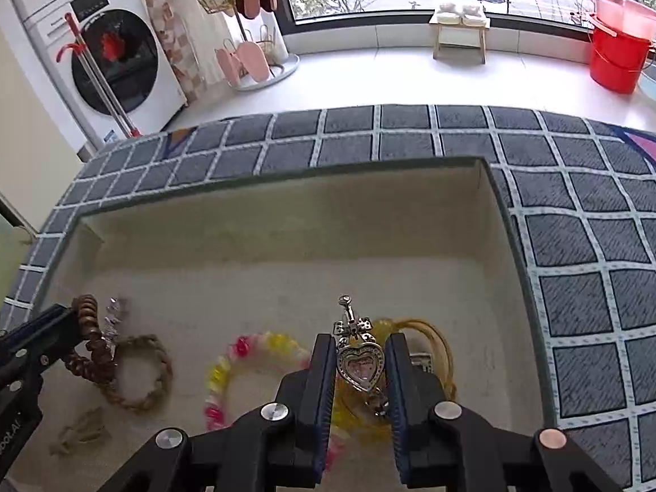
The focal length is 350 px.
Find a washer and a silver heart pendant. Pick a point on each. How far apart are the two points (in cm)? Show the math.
Washer: pixel (111, 11), depth ≈ 88.8 cm
Silver heart pendant: pixel (359, 366), depth ≈ 12.1 cm
Difference in the image plane ≈ 148.2 cm
Depth difference = 88.8 − 12.1 = 76.7 cm
Distance = √(difference in the image plane² + depth difference²) = √(148.2² + 76.7²) = 166.9 cm
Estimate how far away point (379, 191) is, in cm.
17.7
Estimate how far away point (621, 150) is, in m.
0.201
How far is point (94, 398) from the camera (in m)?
0.150
